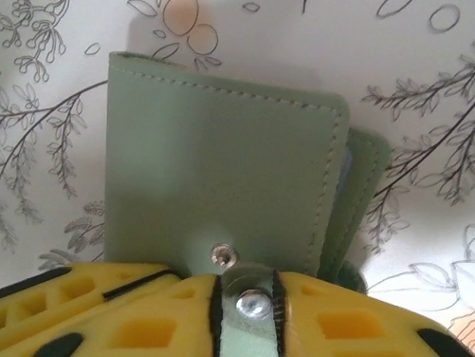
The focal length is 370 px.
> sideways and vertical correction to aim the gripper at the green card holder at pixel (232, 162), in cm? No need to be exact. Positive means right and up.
(0, 3)
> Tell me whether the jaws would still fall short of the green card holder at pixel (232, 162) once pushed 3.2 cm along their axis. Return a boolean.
false
